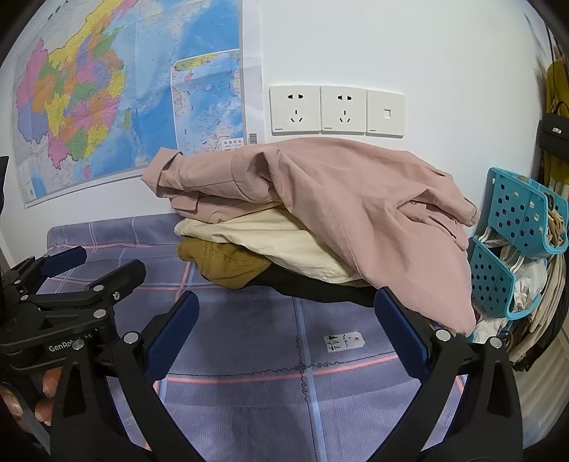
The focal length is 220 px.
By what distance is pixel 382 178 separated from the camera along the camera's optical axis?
0.253 meters

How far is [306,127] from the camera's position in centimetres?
34.9

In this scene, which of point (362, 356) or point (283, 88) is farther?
point (283, 88)

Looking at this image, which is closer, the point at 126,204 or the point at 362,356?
the point at 362,356

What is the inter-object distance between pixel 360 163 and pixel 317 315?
20.2 cm

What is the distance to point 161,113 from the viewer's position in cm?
31.0

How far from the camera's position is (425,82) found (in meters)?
0.300

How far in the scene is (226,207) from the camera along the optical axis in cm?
25.6

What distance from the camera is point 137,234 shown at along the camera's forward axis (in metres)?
0.380

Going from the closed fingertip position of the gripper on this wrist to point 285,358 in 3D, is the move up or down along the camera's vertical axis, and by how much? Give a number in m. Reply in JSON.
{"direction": "down", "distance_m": 0.090}

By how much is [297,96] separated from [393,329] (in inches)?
14.48

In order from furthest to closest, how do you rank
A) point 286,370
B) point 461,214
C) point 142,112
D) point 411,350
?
point 142,112, point 461,214, point 286,370, point 411,350

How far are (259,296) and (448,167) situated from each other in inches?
19.65

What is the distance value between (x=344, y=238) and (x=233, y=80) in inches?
12.58

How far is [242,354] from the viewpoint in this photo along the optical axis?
0.655 ft

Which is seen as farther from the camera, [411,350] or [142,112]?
[142,112]

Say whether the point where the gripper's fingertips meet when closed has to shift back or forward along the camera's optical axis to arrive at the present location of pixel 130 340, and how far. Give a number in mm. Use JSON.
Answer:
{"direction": "back", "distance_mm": 72}

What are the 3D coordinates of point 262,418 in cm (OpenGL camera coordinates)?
(-2.0, -16.5, -14.2)

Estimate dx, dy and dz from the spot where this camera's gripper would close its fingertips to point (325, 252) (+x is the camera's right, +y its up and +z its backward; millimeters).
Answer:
(41, 16, -101)

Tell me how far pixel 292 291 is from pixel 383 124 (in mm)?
342

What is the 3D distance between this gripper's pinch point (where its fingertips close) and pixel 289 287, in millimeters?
146

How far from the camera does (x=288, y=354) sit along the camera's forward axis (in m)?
0.201

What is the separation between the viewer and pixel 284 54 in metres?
0.282

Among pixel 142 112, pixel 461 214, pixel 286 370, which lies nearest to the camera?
pixel 286 370

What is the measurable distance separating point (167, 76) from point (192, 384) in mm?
460

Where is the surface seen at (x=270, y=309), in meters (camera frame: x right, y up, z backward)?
(-0.019, -0.091, -0.251)

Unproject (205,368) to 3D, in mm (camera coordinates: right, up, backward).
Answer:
(-82, -139, -183)
